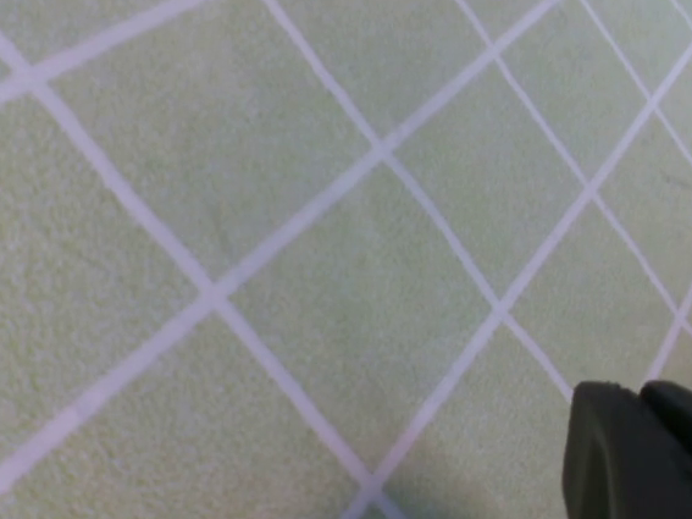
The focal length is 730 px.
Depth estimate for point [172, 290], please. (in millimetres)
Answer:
~112 millimetres
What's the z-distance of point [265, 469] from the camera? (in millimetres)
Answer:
~111 millimetres
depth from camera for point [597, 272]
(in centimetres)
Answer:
~17.4 centimetres
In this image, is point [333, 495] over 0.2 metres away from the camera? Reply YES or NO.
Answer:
NO
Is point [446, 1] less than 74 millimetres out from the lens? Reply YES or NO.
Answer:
NO
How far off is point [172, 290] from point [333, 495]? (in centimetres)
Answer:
~4.1 centimetres
